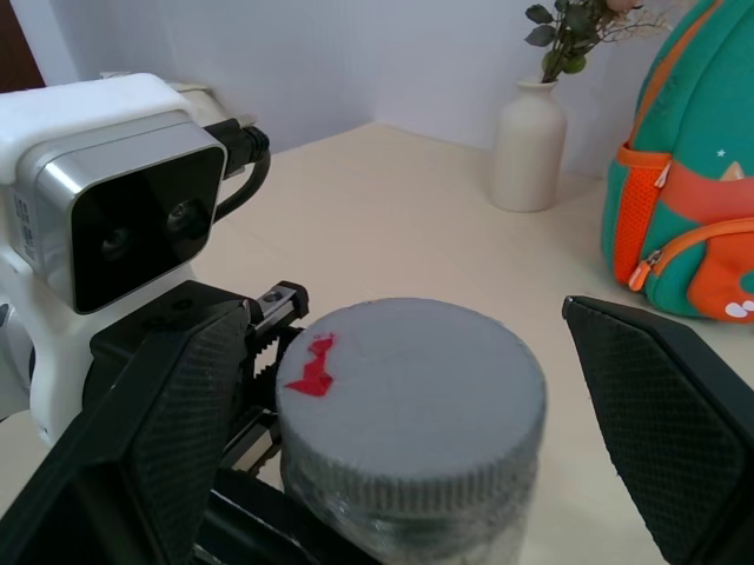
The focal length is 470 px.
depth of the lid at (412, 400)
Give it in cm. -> 7.6
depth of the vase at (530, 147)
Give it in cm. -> 49.6
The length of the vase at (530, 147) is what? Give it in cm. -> 13.8
